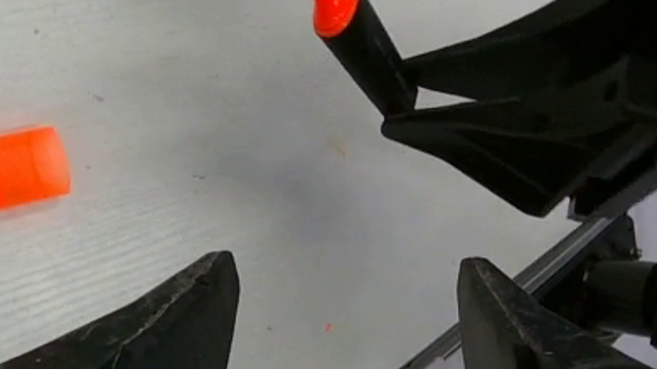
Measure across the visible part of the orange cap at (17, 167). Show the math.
True size ~ 2.6 cm
Edges: (9, 133), (26, 202)
Size in the image = sqrt((26 - 9)**2 + (202 - 133)**2) = 71 px
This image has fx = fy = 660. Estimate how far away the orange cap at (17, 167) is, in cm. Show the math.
Depth = focal length * true size / size in the image = 660 * 2.6 / 71 = 24.2 cm
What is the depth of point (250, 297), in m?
0.33
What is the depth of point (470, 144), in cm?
27.4
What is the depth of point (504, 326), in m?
0.10
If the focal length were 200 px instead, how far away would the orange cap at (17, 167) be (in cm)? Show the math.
Depth = focal length * true size / size in the image = 200 * 2.6 / 71 = 7.3 cm
